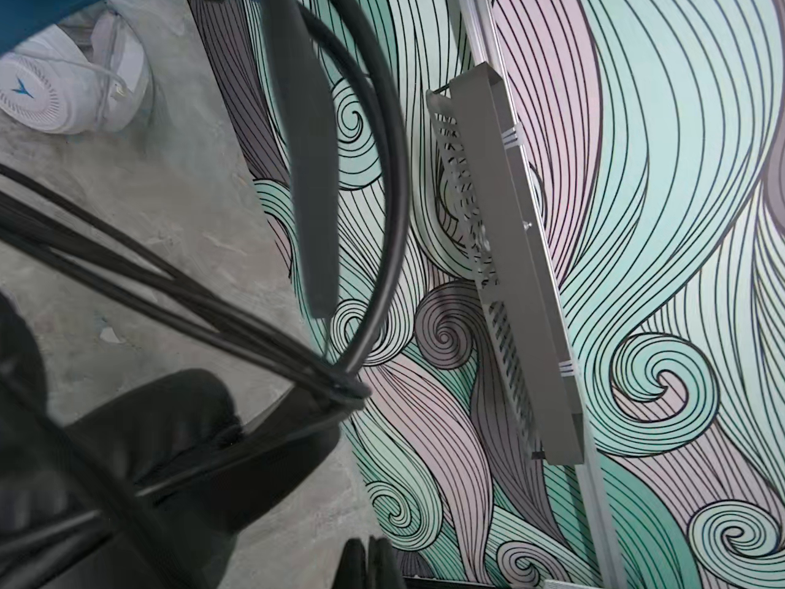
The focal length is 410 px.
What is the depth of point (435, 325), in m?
0.645
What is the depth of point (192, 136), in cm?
58.0
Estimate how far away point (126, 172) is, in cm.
48.3
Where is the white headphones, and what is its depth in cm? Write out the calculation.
Pixel: (64, 94)
Endpoints: (18, 121), (139, 41)
Span in the image = √((139 − 18)² + (121 − 41)²) = 145 px
Real span ≈ 13.3 cm
Depth = focal length × real span ÷ span in the image = 410 × 13.3 ÷ 145 = 37.6 cm
